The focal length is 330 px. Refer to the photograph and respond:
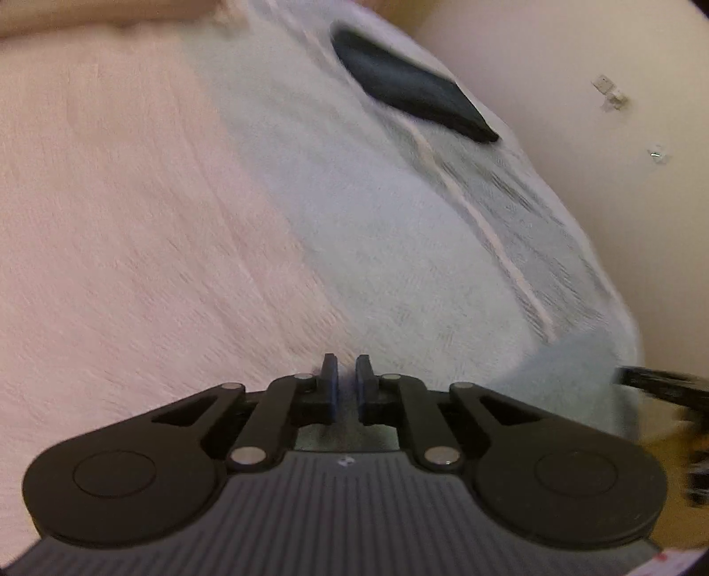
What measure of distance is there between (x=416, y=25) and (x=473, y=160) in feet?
5.961

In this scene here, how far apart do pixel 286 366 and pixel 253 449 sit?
0.072 m

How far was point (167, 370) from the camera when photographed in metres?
0.111

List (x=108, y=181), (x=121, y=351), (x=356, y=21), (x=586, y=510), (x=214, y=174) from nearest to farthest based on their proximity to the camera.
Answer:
(x=586, y=510), (x=121, y=351), (x=108, y=181), (x=214, y=174), (x=356, y=21)

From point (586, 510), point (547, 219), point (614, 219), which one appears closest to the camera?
point (586, 510)

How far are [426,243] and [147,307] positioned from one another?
7.17 inches

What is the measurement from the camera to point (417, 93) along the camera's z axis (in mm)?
382

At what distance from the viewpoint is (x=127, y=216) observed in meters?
0.131

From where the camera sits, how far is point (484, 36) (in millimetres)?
1204

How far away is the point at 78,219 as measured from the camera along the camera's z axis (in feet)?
0.381

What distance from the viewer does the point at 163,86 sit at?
0.609 ft

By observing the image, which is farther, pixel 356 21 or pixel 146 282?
pixel 356 21

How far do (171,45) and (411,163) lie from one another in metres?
0.272

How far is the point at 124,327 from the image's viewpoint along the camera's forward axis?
0.110m

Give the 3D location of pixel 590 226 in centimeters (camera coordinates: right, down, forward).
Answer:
(103.0, -30.8, 113.1)

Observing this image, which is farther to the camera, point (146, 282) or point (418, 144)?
point (418, 144)

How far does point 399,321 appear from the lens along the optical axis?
0.594ft

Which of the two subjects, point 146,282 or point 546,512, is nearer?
point 546,512

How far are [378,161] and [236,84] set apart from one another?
0.141m

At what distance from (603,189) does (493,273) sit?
51.13 inches

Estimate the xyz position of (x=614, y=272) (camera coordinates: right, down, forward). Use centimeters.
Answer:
(112.4, -10.9, 108.4)

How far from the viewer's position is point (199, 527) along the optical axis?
41 millimetres

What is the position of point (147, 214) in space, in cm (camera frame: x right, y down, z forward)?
(-10.1, -4.1, 13.8)
